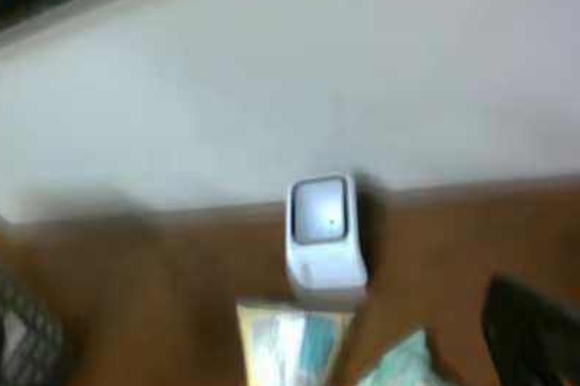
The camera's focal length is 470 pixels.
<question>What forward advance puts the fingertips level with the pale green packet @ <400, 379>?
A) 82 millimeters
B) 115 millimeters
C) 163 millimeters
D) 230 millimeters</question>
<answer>D)</answer>
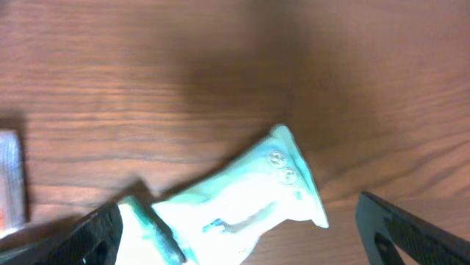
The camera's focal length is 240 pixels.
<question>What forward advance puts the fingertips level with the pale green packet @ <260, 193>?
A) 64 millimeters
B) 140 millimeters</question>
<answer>A)</answer>
